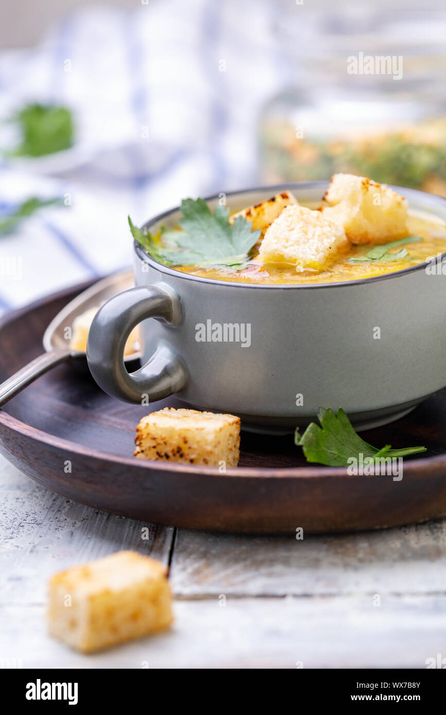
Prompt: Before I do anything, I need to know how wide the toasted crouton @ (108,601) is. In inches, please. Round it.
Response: 1 in

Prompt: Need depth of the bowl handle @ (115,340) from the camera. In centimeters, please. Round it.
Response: 39 cm

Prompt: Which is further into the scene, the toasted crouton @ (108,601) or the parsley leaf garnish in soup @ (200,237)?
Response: the parsley leaf garnish in soup

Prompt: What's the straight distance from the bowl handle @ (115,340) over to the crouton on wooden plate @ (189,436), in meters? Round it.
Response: 0.04 m

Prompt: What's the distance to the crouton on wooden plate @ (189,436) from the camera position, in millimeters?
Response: 386 mm

